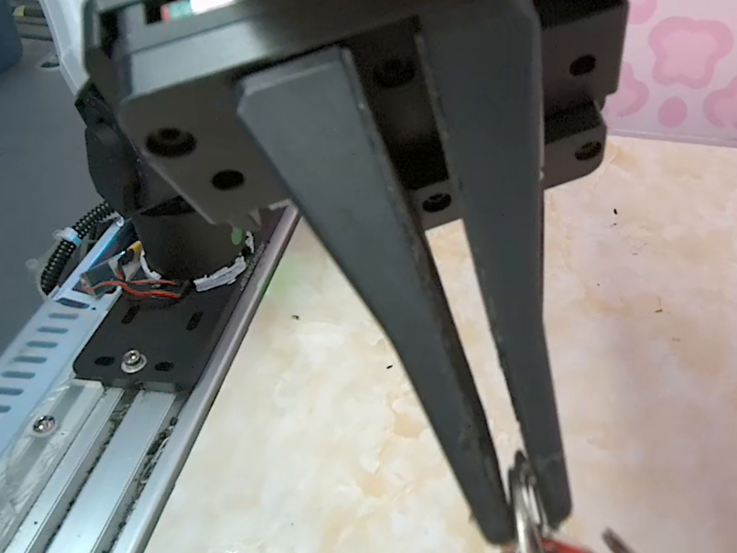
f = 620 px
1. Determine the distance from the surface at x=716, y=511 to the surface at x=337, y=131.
32.4 cm
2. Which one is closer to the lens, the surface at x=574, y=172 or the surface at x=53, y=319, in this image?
the surface at x=574, y=172
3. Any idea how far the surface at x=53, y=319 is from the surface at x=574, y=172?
39.9 cm
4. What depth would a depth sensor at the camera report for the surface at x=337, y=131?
10.0 cm
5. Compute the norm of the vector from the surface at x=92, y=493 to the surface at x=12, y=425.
6.7 cm
